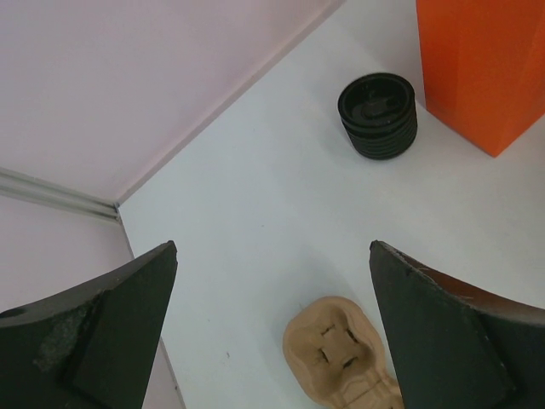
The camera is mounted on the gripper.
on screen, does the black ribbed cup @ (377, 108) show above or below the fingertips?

above

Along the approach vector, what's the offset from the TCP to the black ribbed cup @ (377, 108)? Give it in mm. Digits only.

283

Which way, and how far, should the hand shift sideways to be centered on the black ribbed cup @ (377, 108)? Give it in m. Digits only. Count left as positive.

-0.133

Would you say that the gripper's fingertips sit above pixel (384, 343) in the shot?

yes

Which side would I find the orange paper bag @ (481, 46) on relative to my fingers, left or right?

right

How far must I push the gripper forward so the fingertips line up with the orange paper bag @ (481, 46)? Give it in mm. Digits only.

202

